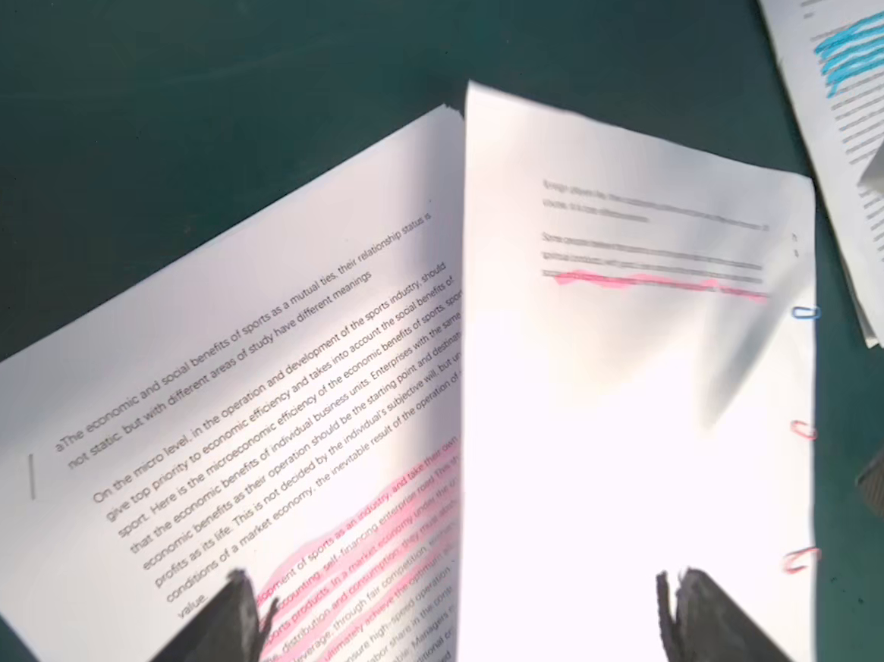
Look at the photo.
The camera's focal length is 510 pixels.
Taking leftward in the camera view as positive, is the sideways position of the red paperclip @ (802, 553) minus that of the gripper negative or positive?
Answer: negative
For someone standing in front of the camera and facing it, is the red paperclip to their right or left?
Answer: left
